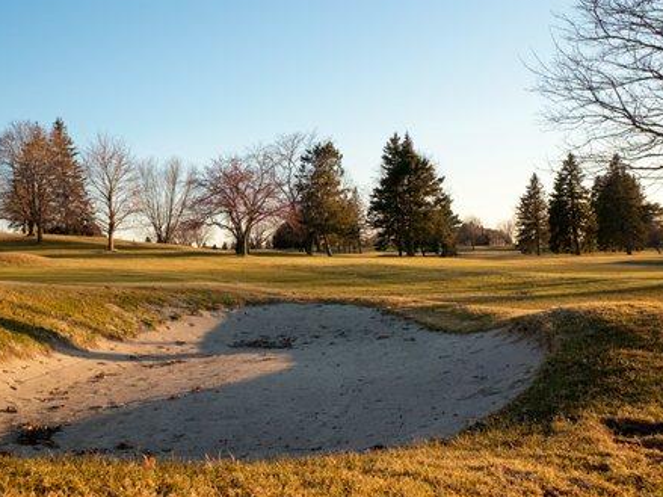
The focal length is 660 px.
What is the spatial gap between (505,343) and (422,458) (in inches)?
335

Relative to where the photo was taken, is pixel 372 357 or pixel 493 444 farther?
pixel 372 357

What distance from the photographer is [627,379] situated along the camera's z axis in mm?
10594

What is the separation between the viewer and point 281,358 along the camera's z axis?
1647cm

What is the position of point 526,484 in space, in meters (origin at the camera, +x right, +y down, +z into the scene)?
(1.81, 2.20, 6.23)

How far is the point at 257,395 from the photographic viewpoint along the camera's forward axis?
12746 mm

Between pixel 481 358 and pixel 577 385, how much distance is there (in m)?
3.87

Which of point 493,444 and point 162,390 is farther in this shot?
point 162,390

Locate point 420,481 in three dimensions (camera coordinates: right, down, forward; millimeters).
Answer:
(812, 2129, 6069)

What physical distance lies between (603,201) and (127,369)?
74223 mm

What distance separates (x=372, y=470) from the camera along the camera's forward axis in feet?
21.1

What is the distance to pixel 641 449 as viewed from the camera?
7.73m

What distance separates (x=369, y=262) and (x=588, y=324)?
34.1 m

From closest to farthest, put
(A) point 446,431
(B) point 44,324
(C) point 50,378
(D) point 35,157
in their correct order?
(A) point 446,431
(C) point 50,378
(B) point 44,324
(D) point 35,157

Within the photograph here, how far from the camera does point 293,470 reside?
6293 millimetres

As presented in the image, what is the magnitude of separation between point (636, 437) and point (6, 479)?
7.05 metres

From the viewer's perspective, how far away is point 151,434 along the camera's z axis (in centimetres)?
1026

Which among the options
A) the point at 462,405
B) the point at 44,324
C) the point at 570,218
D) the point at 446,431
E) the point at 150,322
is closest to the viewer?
the point at 446,431

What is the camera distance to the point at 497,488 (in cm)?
606

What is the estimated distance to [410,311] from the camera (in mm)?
22375

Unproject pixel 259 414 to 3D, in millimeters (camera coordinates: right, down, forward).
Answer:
(-1275, 2915, 11517)

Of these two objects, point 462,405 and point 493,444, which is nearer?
point 493,444

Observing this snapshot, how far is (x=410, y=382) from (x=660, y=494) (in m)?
7.25
